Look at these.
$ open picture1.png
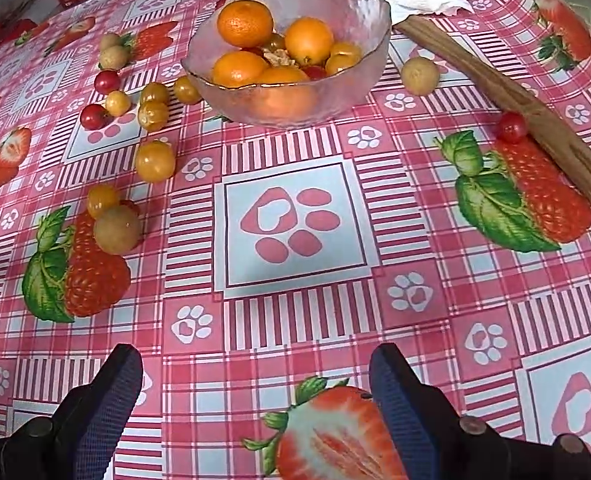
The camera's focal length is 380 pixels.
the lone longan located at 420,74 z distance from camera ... 204 millimetres.
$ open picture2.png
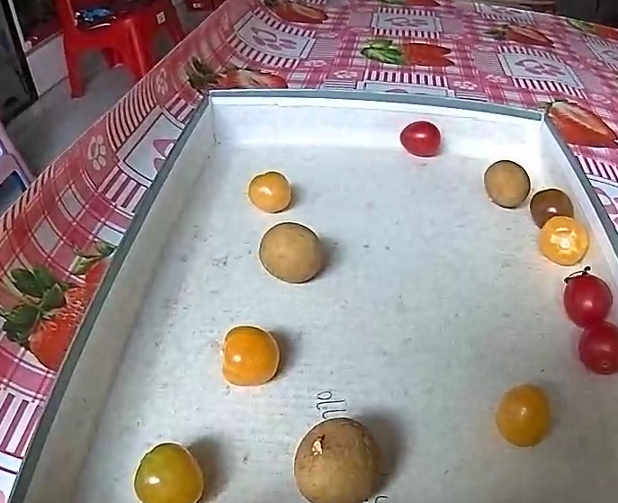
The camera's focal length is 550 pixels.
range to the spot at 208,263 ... 254 millimetres.
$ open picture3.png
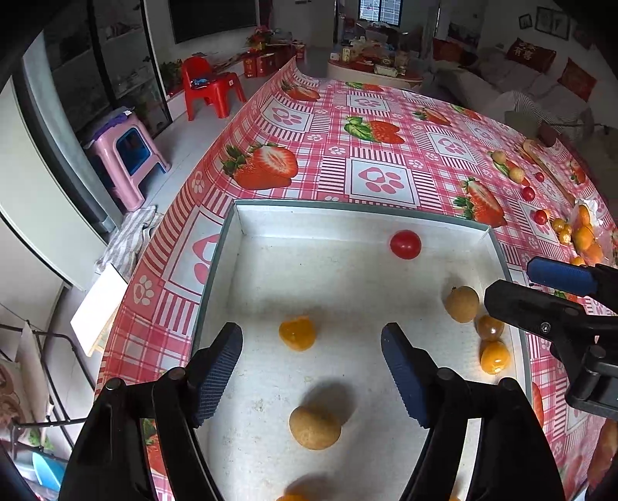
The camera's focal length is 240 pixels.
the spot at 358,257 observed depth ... 174 millimetres.
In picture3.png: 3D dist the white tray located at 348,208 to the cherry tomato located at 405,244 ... 49 millimetres.
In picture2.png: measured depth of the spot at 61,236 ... 248 millimetres.
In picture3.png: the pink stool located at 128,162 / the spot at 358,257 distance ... 1308 millimetres.
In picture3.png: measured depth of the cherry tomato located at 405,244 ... 165 millimetres.
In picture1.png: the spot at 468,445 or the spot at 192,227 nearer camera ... The spot at 468,445.
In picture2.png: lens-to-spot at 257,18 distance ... 541 millimetres.
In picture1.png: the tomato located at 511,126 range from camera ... 180 millimetres.
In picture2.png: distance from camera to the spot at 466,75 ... 459 millimetres.
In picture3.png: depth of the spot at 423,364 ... 79 millimetres.
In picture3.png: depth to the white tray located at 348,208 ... 161 millimetres.
